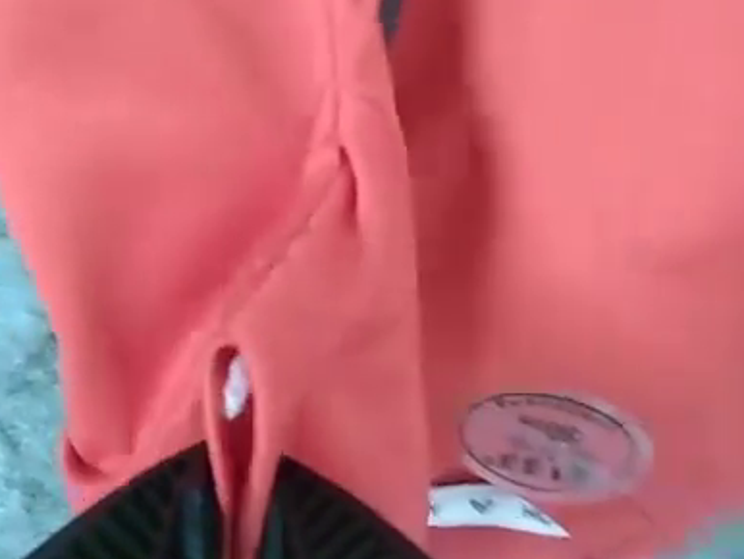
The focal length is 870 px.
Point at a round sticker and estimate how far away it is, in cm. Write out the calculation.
Location: (554, 440)
Edge pixels: (463, 447), (652, 447)
Size in pixels = 652 − 463 = 189 px
Real size ≈ 3.8 cm
Distance from the camera = focal length × real size ÷ size in pixels = 870 × 3.8 ÷ 189 = 17.5 cm
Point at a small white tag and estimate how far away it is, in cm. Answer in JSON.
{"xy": [486, 511], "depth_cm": 18.9}
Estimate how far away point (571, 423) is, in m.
0.179
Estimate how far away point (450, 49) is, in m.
0.152
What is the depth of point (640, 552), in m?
0.195
